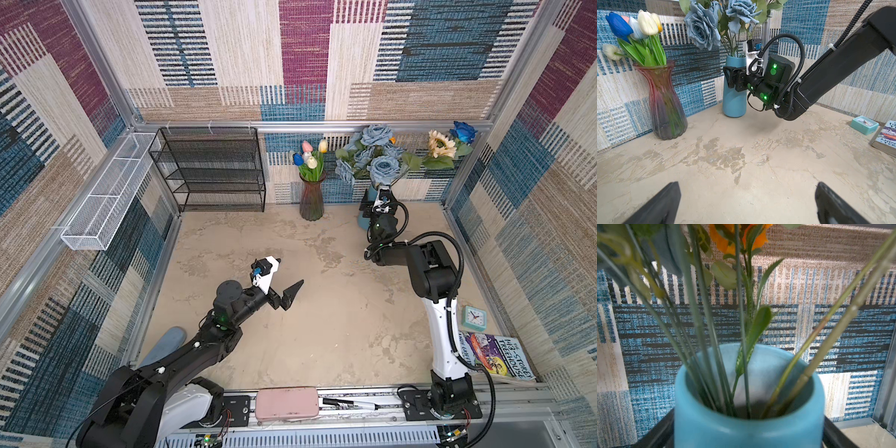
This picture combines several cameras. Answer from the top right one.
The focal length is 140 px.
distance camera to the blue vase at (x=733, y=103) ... 53 cm.
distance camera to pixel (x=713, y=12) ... 37 cm.
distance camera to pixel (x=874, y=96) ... 57 cm.
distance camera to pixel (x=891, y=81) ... 53 cm.
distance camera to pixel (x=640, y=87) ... 45 cm.
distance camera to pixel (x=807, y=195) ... 31 cm.
